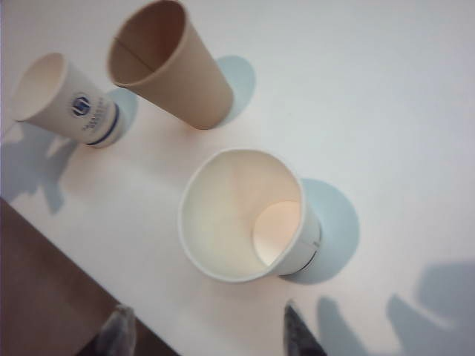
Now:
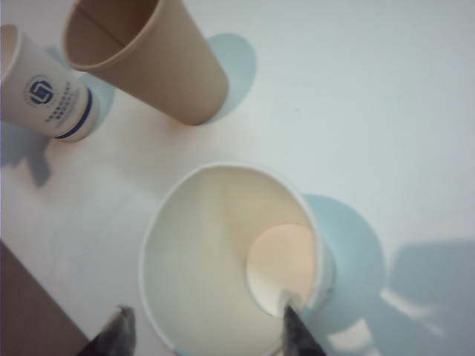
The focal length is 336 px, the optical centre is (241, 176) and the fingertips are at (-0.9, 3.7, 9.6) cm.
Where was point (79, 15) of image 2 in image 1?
[119, 45]
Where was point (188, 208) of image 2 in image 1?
[210, 183]
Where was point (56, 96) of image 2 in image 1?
[92, 109]
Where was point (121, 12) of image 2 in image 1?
[149, 42]
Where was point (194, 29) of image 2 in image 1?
[207, 54]
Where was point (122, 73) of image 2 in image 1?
[155, 89]
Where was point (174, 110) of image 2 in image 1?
[189, 117]
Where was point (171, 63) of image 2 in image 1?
[191, 80]
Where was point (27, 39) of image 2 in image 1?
[71, 64]
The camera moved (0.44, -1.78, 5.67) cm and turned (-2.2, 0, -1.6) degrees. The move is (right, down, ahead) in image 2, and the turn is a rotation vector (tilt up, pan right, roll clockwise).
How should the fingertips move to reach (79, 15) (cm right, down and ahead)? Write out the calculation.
In image 1: (119, 45)
Lens distortion: small
Corrected for the turn = (119, 45) rotated by (2.2, 0, 1.6) degrees = (121, 26)
Parallax in x = 121 − 79 = 42 px
Pixels from centre = 121 − 241 = -120 px
Depth = (focal length × move right − pixels from centre × move ahead) ÷ parallax = (336 × 0.44 − (-120) × 5.67) ÷ 42 = (147.84 − (-680.4)) ÷ 42 = 828.24 ÷ 42 = 19.7 cm
Right of the camera = (x − centre x) × depth ÷ focal length = (79 − 241) × 19.7 ÷ 336 = -9.5 cm
Down from the camera = (y − centre y) × depth ÷ focal length = (15 − 176) × 19.7 ÷ 336 = -9.4 cm
Offset = (right, down, depth) − fingertips = (-9.5, -9.4, 19.7) − (-0.9, 3.7, 9.6) = (-8.6, -13.1, 10.1) cm
Between the fingers? no
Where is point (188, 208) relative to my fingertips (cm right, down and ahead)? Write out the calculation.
In image 1: (210, 183)
Lens distortion: small
Corrected for the turn = (210, 183) rotated by (2.2, 0, 1.6) degrees = (210, 169)
Parallax in y = 169 − 208 = -39 px
Pixels from centre = 169 − 176 = -7 px
Depth = (focal length × move down − pixels from centre × move ahead) ÷ parallax = (336 × (-1.78) − (-7) × 5.67) ÷ (-39) = (-598.08 − (-39.69)) ÷ (-39) = -558.39 ÷ (-39) = 14.3 cm
Right of the camera = (x − centre x) × depth ÷ focal length = (188 − 241) × 14.3 ÷ 336 = -2.3 cm
Down from the camera = (y − centre y) × depth ÷ focal length = (208 − 176) × 14.3 ÷ 336 = 1.4 cm
Offset = (right, down, depth) − fingertips = (-2.3, 1.4, 14.3) − (-0.9, 3.7, 9.6) = (-1.4, -2.3, 4.7) cm
Between the fingers? no
